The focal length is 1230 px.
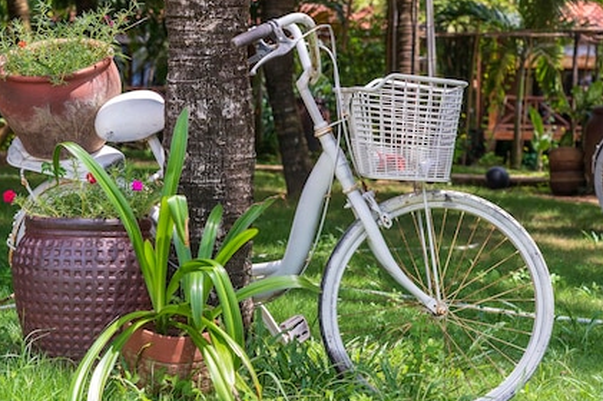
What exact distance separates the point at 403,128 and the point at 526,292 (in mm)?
2841

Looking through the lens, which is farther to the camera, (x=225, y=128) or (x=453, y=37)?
(x=453, y=37)

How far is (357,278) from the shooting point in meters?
6.88

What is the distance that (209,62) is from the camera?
429 centimetres

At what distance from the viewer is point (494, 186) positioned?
50.5 feet

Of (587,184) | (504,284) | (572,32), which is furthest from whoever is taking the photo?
(572,32)

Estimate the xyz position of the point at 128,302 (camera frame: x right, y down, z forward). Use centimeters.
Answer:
(-59, 35, 421)

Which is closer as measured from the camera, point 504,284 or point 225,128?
point 225,128

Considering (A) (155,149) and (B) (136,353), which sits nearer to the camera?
(B) (136,353)

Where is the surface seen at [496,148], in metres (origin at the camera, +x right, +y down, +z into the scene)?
(3.40, -0.91, 21.46)

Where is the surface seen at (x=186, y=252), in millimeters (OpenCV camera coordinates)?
(-381, 174, 4089)

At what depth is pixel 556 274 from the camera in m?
7.23

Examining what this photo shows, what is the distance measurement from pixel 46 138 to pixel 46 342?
997 mm

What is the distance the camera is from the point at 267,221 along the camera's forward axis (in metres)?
9.39

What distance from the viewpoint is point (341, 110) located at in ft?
13.9

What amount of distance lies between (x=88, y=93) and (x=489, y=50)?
1563 centimetres

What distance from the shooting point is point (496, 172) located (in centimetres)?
1531

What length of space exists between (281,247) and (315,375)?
3.66m

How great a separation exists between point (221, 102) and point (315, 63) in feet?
1.19

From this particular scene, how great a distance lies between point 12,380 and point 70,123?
1232mm

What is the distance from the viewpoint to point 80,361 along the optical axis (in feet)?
13.3

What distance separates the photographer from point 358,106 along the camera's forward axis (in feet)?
13.5

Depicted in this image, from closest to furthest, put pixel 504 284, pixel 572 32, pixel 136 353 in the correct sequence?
pixel 136 353 → pixel 504 284 → pixel 572 32
